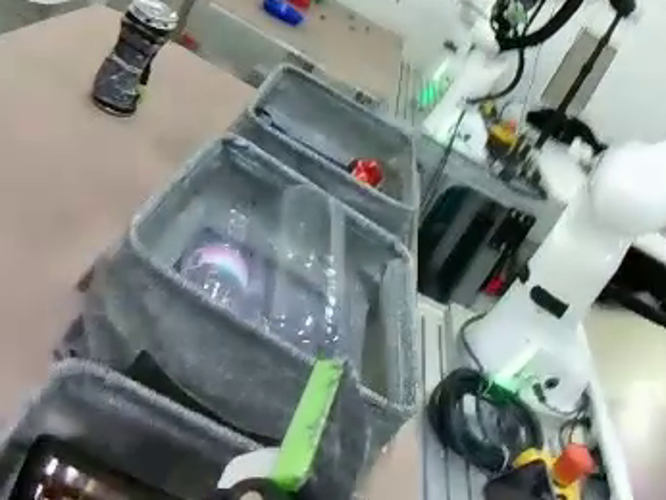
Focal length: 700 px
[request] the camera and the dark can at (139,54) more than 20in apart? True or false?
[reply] true
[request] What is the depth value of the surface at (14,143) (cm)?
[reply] 60.8
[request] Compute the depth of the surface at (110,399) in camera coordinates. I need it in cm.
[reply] 36.5
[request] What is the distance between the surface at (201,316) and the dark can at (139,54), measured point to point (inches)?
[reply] 17.5
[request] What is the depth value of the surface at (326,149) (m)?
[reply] 0.980
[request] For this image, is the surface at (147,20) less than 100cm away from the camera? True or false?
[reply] true
